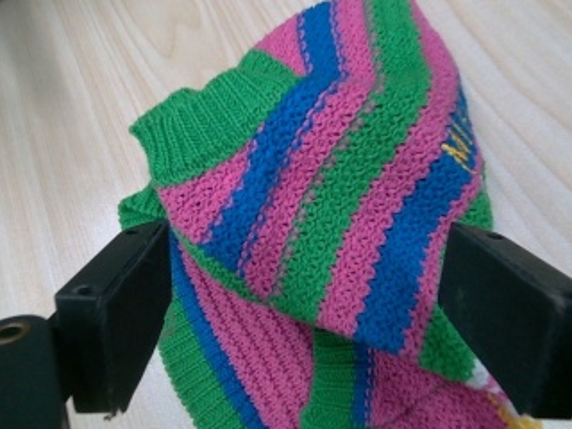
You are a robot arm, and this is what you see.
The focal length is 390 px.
[request] From the camera, how far is the point at (429, 335)?
1: 0.027 m 2: 0.053 m 3: 0.107 m 4: 0.013 m
[reply] 3
[request] is the point at (218, 220) behind the point at (556, 52) depth-wise
1: No 2: Yes
[reply] 1
[request] Tell which is farther away: the point at (481, 240) or the point at (190, 386).
1: the point at (481, 240) 2: the point at (190, 386)
[reply] 2
[request] Let me check the distance from the point at (481, 240) to the point at (190, 386).
1: 0.061 m 2: 0.120 m
[reply] 2
